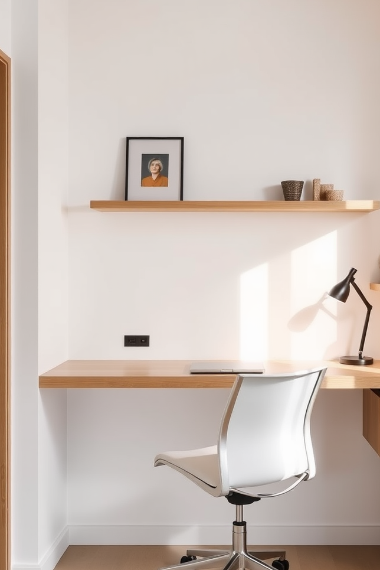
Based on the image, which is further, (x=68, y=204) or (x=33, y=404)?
(x=68, y=204)

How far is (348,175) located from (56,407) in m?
1.81

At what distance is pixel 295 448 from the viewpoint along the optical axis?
269 cm

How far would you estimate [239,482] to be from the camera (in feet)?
8.45

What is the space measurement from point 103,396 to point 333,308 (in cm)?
123

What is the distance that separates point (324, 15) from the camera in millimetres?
3366

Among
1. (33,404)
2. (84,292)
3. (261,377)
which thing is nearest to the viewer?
(261,377)

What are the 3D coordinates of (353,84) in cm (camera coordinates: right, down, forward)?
(81, -100, 336)

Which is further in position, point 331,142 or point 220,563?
point 331,142

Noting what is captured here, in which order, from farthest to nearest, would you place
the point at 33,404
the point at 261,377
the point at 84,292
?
1. the point at 84,292
2. the point at 33,404
3. the point at 261,377

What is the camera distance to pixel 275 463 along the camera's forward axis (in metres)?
2.62

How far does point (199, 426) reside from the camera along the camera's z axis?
343 centimetres

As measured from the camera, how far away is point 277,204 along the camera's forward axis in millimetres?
3156

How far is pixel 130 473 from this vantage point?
3466 mm

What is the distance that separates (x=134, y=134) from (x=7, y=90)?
2.44 ft

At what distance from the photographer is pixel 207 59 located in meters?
3.41

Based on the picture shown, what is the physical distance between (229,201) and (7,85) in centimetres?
107

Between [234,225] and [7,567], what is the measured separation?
72.3 inches

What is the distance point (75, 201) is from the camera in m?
3.47

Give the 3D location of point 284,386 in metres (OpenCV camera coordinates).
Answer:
(0.35, 0.38, 2.53)

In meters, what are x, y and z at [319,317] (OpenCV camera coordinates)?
(0.65, 0.16, 3.39)

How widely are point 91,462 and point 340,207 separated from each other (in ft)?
5.78

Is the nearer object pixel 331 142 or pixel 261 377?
pixel 261 377
